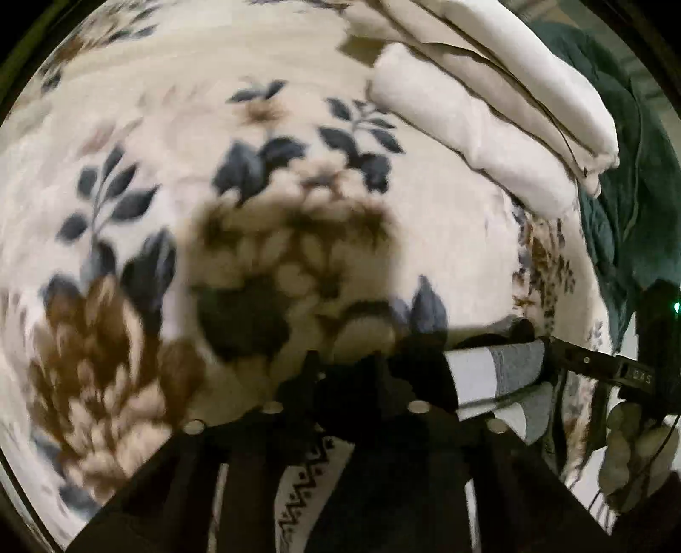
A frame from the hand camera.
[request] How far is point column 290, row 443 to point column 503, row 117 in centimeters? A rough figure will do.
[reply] 30 centimetres
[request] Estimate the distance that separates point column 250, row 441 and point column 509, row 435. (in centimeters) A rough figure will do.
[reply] 8 centimetres
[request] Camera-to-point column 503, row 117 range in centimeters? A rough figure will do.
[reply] 18 centimetres
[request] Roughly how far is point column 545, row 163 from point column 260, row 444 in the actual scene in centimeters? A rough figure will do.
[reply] 32 centimetres
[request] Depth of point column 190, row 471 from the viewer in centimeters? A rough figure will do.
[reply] 5 centimetres
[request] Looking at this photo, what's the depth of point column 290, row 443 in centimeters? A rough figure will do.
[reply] 7 centimetres
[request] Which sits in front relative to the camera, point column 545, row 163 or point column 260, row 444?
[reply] Point column 260, row 444
